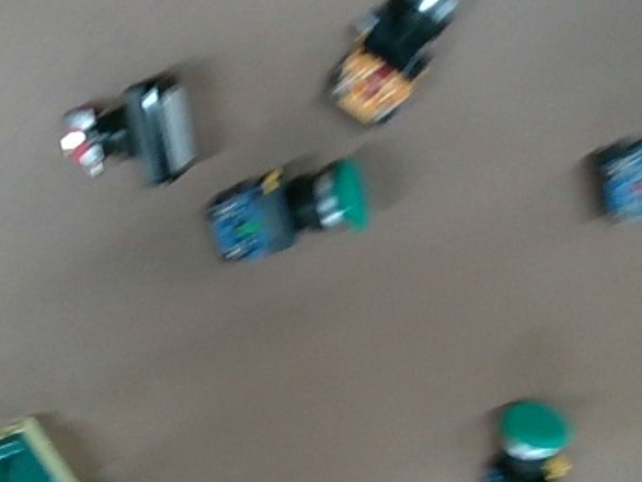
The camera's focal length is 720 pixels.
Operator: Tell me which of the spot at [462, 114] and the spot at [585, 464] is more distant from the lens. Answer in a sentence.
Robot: Of the spot at [462, 114] and the spot at [585, 464], the camera is farther from the spot at [585, 464].
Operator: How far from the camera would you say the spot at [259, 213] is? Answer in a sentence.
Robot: In camera coordinates, the spot at [259, 213] has a depth of 36.5 centimeters.
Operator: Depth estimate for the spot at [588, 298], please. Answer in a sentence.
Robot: Along the camera's viewing axis, the spot at [588, 298] is 41.1 centimeters out.
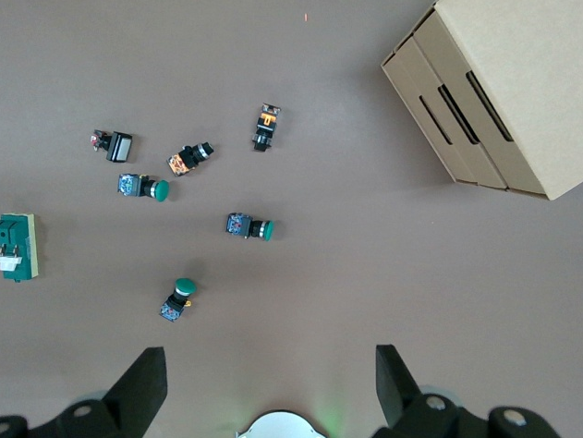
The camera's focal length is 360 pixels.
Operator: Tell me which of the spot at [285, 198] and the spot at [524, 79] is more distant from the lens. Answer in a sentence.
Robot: Of the spot at [285, 198] and the spot at [524, 79], the camera is farther from the spot at [285, 198].
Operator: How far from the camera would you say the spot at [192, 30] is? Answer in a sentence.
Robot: In camera coordinates, the spot at [192, 30] has a depth of 59.3 centimeters.
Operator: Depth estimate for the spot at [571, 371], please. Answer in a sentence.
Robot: Along the camera's viewing axis, the spot at [571, 371] is 68.9 centimeters out.
